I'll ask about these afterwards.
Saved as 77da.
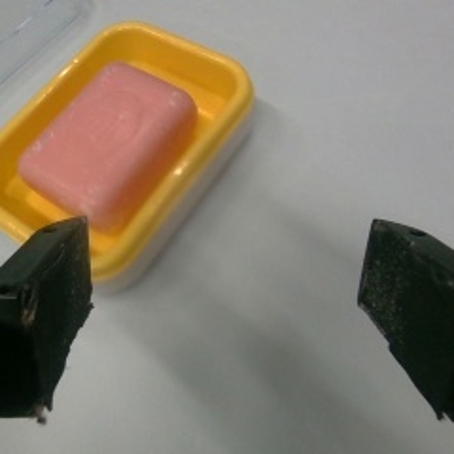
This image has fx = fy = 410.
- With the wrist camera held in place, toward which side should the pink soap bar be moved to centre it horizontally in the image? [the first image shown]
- right
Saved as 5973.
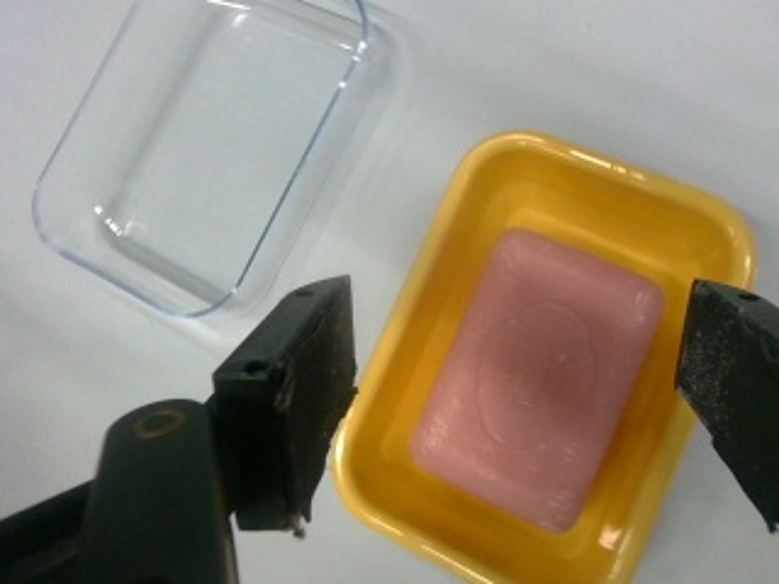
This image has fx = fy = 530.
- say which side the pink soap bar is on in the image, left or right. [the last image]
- right
